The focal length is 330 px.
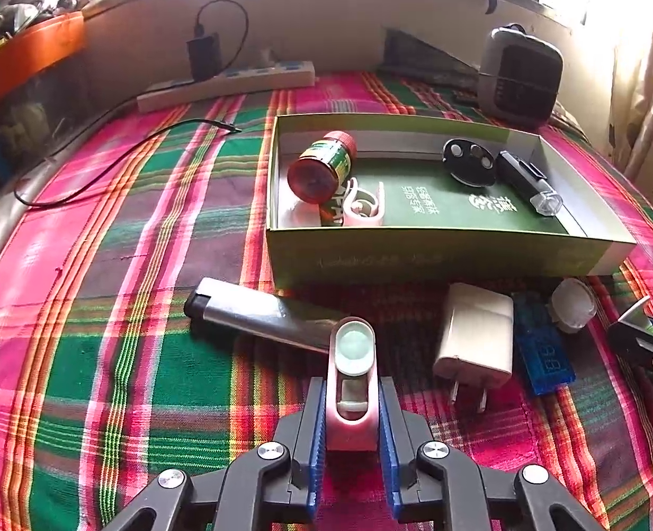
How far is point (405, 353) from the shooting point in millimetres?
137

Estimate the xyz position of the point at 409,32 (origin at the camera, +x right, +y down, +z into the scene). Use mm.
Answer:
(129, -400, 436)

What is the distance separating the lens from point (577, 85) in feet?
1.53

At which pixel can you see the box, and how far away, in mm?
(428, 256), 145 mm

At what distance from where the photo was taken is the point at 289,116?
23.0cm

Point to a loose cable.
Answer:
[130,150]

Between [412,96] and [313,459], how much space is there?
17.60 inches

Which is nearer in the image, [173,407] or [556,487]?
[556,487]

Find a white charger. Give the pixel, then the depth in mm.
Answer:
(476, 344), 119 mm

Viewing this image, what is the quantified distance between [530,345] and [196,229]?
0.643ft

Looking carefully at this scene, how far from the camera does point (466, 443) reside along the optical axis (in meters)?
0.11

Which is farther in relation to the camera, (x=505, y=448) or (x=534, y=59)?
(x=534, y=59)

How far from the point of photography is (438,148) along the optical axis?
0.829ft

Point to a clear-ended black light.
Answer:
[529,182]

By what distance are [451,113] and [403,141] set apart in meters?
0.15

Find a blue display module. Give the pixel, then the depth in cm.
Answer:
(545, 352), 12.1 cm

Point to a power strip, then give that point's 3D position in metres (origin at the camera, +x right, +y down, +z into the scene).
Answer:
(227,87), at (-0.137, -0.247, 0.387)

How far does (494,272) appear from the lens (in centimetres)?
15.8

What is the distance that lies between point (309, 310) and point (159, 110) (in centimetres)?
41.1

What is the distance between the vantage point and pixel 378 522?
0.09 meters

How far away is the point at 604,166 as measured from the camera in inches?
12.86

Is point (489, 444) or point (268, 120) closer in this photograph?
point (489, 444)

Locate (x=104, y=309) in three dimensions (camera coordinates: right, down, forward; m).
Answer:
(-0.126, 0.021, 0.153)
